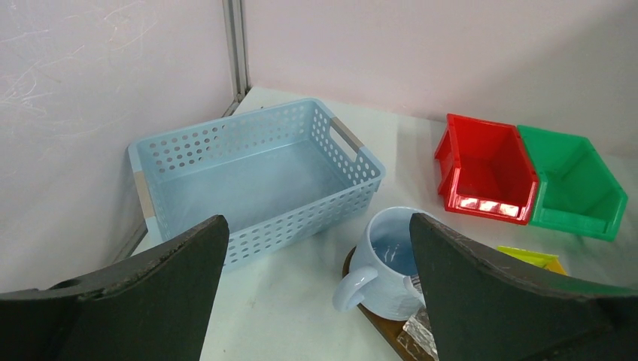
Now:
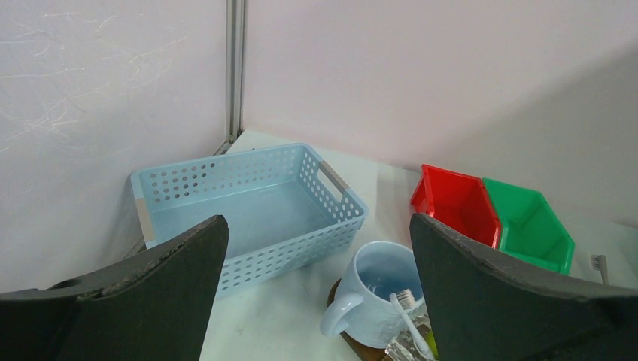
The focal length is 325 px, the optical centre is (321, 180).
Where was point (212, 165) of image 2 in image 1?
[214, 129]
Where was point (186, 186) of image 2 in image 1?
[190, 154]
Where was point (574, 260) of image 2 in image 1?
[625, 216]
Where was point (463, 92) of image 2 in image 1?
[497, 25]
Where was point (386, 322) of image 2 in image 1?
[404, 296]
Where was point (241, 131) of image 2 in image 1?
[249, 88]
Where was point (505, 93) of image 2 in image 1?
[549, 21]
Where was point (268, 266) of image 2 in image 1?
[277, 236]
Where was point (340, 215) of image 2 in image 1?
[355, 176]
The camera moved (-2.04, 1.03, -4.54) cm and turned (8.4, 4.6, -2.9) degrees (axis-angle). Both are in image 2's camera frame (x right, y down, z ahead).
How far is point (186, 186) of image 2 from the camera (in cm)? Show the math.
In image 1: (190, 154)
Lens distortion: small
Corrected for the turn = (190, 154) rotated by (-8.4, -4.6, 2.9) degrees = (159, 194)
Shift in x = 159 − 186 = -27 px
Pixels from centre = 159 − 321 = -162 px
Depth = (focal length × move right − pixels from centre × move ahead) ÷ shift = (325 × (-2.04) − (-162) × (-4.54)) ÷ (-27) = (-663 − 735.48) ÷ (-27) = -1398.48 ÷ (-27) = 51.8 cm
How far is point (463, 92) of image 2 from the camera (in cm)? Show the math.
In image 1: (497, 25)
Lens distortion: small
Corrected for the turn = (497, 25) rotated by (-8.4, -4.6, 2.9) degrees = (462, 92)
Shift in x = 462 − 463 = -1 px, too small to triangulate
Depth ≈ 66.0 cm
